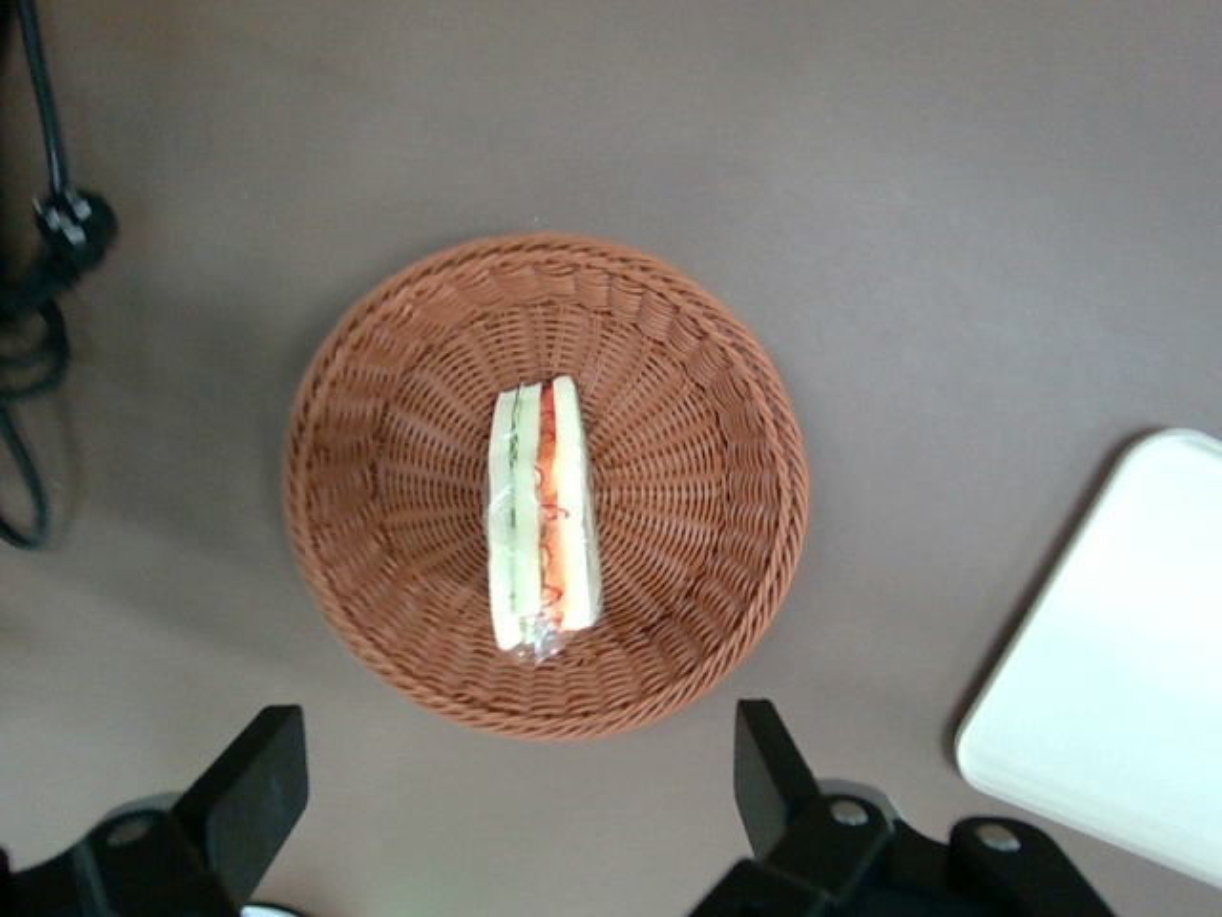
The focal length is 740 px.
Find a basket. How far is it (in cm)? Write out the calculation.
Pixel: (728, 461)
Edge pixels: (283, 487), (808, 487)
Apparent size = 808 - 283 = 525 px
Actual size ≈ 29.2 cm
Depth = focal length * actual size / apparent size = 740 * 29.2 / 525 = 41.2 cm
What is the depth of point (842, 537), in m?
0.469
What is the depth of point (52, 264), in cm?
42.5
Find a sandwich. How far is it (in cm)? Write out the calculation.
Pixel: (543, 516)
Edge pixels: (488, 523), (593, 518)
Apparent size = sqrt((593 - 488)^2 + (523 - 518)^2) = 105 px
Actual size ≈ 5.4 cm
Depth = focal length * actual size / apparent size = 740 * 5.4 / 105 = 38.1 cm
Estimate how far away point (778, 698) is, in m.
0.497
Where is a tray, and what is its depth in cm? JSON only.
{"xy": [1117, 669], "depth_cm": 48.2}
